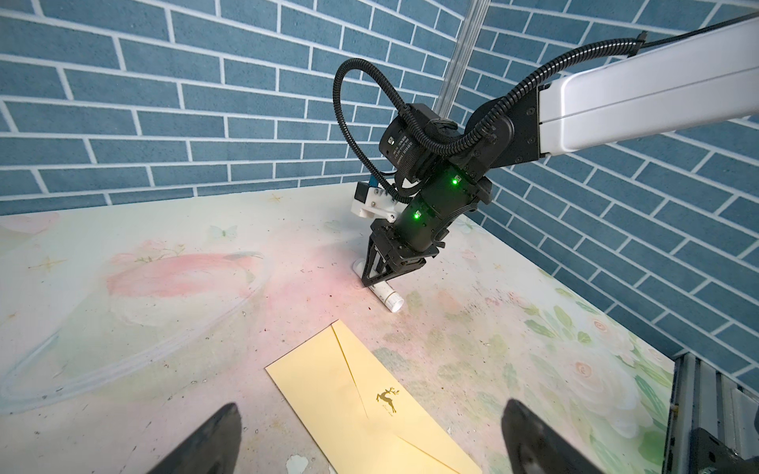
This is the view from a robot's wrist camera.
How far away is the white tube at (388,296) from the hand's fingertips?
310 mm
